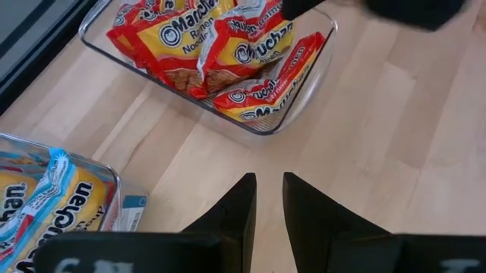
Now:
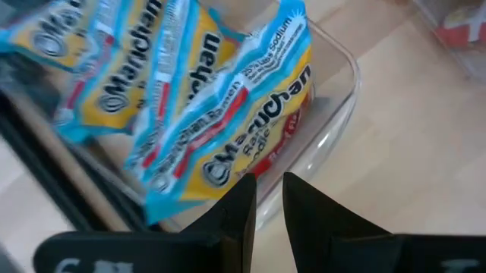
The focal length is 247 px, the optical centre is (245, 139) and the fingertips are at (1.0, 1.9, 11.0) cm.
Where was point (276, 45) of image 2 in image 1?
[53, 179]
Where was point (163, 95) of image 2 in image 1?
out of view
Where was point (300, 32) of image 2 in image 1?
[66, 166]
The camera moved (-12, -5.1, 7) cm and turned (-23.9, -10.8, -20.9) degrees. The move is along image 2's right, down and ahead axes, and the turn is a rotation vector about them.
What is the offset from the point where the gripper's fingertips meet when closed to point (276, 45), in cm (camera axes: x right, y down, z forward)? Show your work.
In image 1: (53, 179)
Lens distortion: small
With the camera's turn undone = (53, 179) rotated by (23.9, 10.8, 20.9) degrees = (124, 16)
Shift in x = 124 − 276 = -152 px
Pixels from centre = 124 − 245 = -121 px
Depth = (focal length × move right − pixels from centre × move ahead) / shift = (247 × (-12) − (-121) × 7) / (-152) = (-2964 − (-847)) / (-152) = -2117 / (-152) = 13.9 cm
Right of the camera = (x − centre x) × depth / focal length = (276 − 245) × 13.9 / 247 = 1.7 cm
Down from the camera = (y − centre y) × depth / focal length = (45 − 139) × 13.9 / 247 = -5.3 cm
Offset = (right, down, depth) − fingertips = (1.7, -5.3, 13.9) − (1.0, 1.9, 11.0) = (0.7, -7.2, 2.9) cm
Is that point where the fingertips would close? no
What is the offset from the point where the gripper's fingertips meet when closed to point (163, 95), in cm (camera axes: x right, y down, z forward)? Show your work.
In image 1: out of view, so can't triangulate
Depth ≈ 15.7 cm
Right of the camera = (x − centre x) × depth / focal length = (163 − 245) × 15.7 / 247 = -5.2 cm
Down from the camera = (y − centre y) × depth / focal length = (95 − 139) × 15.7 / 247 = -2.8 cm
Offset = (right, down, depth) − fingertips = (-5.2, -2.8, 15.7) − (1.0, 1.9, 11.0) = (-6.2, -4.7, 4.7) cm
Is that point where the fingertips would close? no
